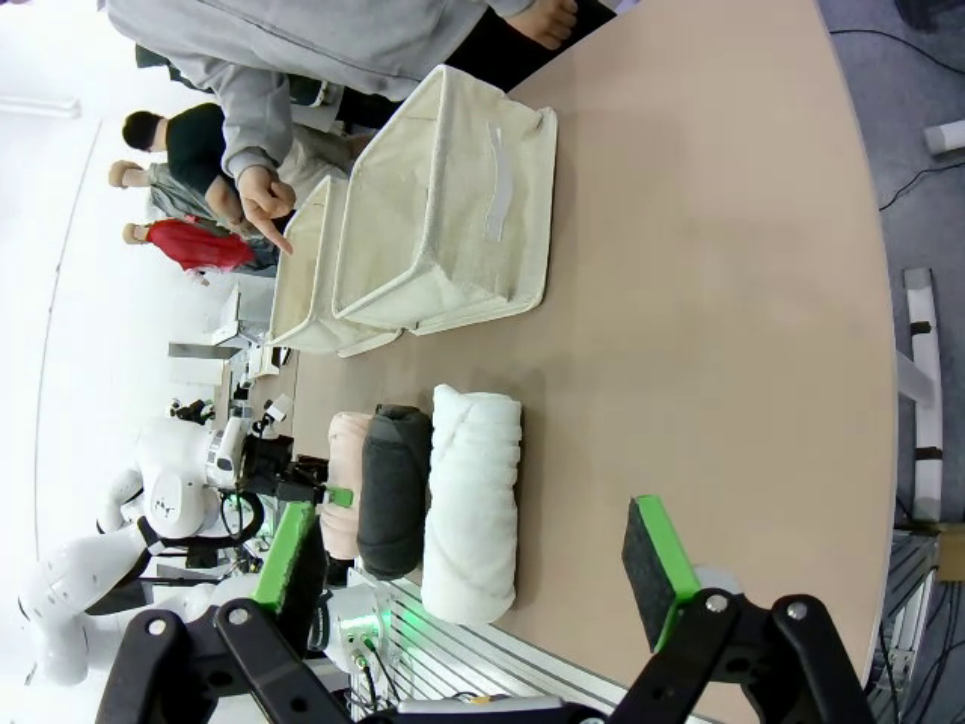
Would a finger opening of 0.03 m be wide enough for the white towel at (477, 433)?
No.
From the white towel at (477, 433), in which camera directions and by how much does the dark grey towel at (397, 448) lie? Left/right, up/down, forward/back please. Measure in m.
Left 0.09 m, then down 0.03 m, then forward 0.14 m.
